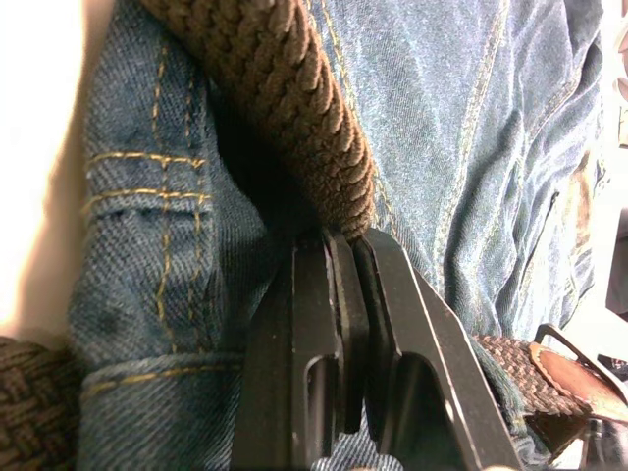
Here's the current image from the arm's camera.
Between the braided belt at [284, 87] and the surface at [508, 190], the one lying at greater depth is the surface at [508, 190].
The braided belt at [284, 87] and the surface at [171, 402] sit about 2.1 inches from each other.
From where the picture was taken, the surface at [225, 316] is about 3.0 inches away.
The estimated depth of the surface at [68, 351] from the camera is 2.5 inches.
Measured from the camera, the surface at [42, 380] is 2.4 inches away.
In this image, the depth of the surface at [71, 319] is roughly 2.4 inches.
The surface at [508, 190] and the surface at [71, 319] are 9.0 inches apart.
